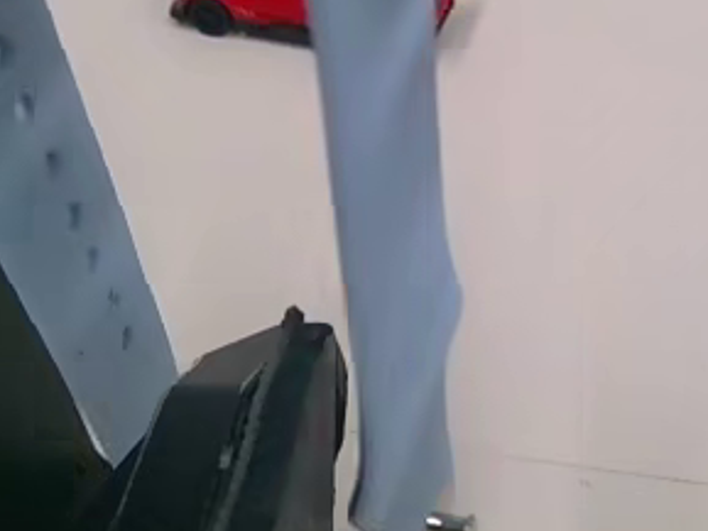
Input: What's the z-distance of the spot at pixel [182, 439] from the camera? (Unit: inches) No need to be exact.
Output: 3 in
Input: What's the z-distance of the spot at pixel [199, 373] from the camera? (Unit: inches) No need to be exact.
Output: 3 in
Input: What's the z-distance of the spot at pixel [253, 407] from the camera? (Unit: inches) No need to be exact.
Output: 3 in
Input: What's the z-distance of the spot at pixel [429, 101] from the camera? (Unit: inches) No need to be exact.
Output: 4 in
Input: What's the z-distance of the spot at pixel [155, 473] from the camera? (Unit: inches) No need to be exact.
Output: 3 in
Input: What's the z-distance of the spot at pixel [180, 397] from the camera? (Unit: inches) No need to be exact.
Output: 3 in
